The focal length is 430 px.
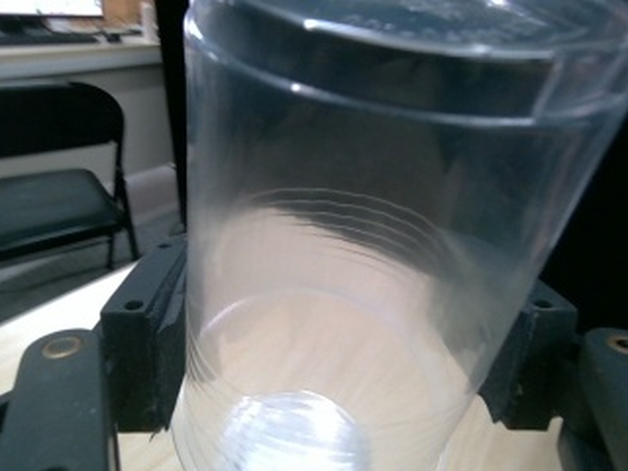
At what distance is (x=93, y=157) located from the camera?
1442 mm

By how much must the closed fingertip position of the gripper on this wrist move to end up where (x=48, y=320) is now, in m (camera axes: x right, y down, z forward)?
(-0.269, 0.079, 0.294)

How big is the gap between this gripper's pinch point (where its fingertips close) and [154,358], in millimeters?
53

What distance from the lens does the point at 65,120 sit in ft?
3.034

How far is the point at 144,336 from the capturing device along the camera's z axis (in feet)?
0.226

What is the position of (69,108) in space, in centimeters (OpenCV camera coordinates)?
(-55.4, -28.8, 91.7)

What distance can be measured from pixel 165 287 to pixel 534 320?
65 millimetres

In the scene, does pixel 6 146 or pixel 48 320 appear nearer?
pixel 48 320

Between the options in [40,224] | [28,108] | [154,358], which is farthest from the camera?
[40,224]

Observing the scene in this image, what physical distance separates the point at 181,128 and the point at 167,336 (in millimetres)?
1431

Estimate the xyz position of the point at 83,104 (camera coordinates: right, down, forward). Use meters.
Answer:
(-0.527, -0.299, 0.926)

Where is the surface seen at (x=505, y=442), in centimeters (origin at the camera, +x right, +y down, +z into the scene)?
(15.3, 16.7, 35.6)

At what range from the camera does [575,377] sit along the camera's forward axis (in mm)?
73

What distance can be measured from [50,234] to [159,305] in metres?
1.105

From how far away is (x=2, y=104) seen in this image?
83.9cm

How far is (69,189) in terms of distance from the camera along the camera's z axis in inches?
45.70

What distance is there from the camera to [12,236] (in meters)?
0.941

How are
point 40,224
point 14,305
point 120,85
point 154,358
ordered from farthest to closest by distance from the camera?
1. point 120,85
2. point 14,305
3. point 40,224
4. point 154,358

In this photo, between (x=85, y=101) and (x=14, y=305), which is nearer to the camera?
(x=85, y=101)

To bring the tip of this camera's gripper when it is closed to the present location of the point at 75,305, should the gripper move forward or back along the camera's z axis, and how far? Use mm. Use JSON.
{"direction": "forward", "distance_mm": 319}

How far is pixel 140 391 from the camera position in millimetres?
72

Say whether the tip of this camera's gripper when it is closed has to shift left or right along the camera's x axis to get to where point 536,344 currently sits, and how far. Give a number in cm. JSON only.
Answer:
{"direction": "right", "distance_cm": 3.9}

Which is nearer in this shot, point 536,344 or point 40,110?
point 536,344

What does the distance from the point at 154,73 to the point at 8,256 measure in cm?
96.2

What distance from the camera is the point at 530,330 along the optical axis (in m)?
0.076
